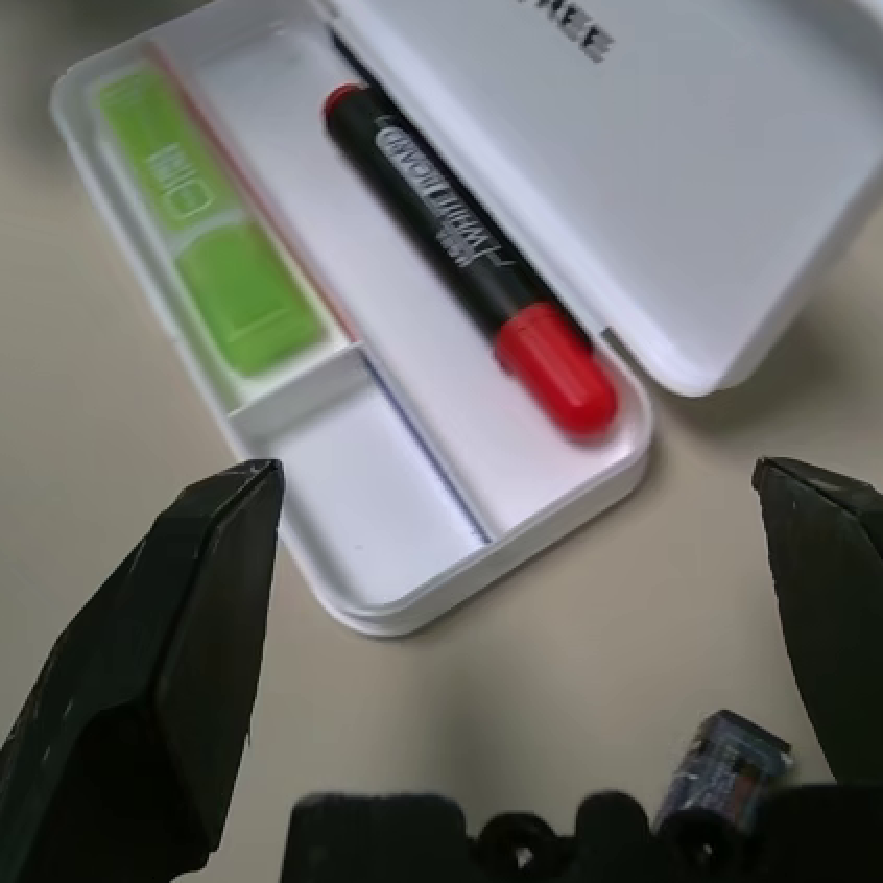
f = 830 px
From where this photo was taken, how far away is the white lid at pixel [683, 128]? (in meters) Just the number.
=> 0.155
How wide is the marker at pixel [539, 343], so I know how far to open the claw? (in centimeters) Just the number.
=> 1.8
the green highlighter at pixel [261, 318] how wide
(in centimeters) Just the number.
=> 2.2
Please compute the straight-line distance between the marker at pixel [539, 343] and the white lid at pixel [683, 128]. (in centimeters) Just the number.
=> 5.6
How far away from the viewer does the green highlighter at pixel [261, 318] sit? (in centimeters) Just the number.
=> 20.3
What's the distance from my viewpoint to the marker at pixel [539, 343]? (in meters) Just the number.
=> 0.191
